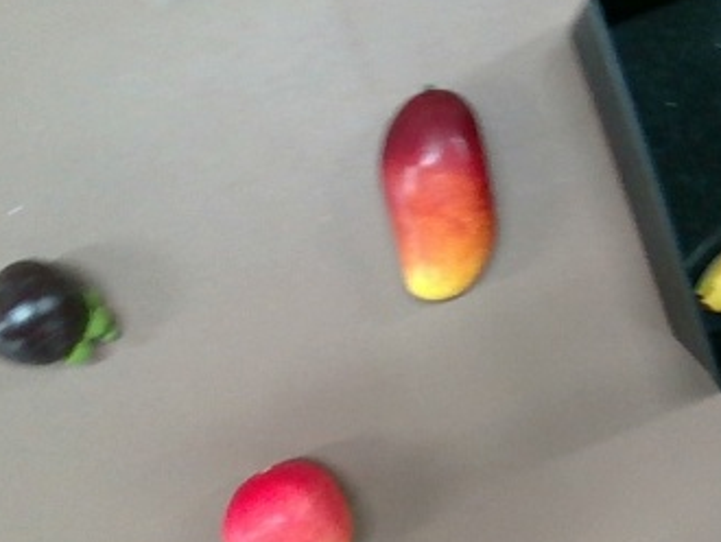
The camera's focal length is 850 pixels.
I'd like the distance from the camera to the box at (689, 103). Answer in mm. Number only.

523

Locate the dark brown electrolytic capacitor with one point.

No dark brown electrolytic capacitor visible

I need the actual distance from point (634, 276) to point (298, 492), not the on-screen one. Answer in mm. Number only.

254

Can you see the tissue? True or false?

False

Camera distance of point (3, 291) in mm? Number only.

502

